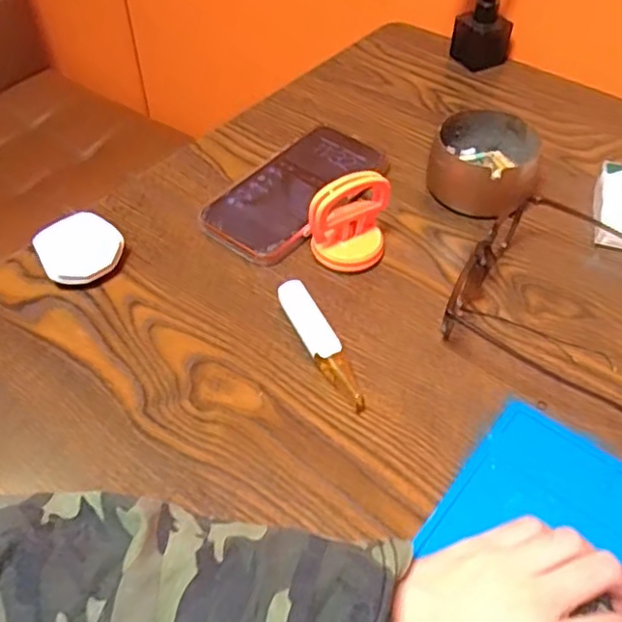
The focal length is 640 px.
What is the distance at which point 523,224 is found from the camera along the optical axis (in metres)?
0.518

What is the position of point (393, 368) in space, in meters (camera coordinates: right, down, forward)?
(0.055, 0.038, 0.422)

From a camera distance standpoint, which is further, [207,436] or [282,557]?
[207,436]

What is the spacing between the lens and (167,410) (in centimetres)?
39.9

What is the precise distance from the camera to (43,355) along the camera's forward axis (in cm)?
42.6

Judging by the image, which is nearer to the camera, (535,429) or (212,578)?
(212,578)

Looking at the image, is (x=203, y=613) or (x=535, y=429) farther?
(x=535, y=429)

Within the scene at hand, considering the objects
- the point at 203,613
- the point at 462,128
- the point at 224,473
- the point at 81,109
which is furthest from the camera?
the point at 81,109

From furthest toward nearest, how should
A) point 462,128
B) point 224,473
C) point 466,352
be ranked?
point 462,128, point 466,352, point 224,473

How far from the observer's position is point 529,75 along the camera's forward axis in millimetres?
685

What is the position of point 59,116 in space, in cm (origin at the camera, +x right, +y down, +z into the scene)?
(-45.9, -35.5, 116.6)

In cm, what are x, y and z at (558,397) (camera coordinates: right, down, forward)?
(15.8, 5.5, 40.7)

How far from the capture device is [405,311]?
0.456 meters

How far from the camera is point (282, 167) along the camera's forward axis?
1.785ft

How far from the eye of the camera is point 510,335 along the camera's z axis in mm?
440

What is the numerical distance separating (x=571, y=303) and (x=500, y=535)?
8.27 inches

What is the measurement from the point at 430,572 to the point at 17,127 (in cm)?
111.7

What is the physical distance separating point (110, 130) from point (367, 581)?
1.057 meters

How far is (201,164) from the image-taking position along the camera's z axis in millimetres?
565

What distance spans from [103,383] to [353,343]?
0.540ft

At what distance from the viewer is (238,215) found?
0.505 meters

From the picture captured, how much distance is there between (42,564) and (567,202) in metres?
0.472

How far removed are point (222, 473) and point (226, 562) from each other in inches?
3.53
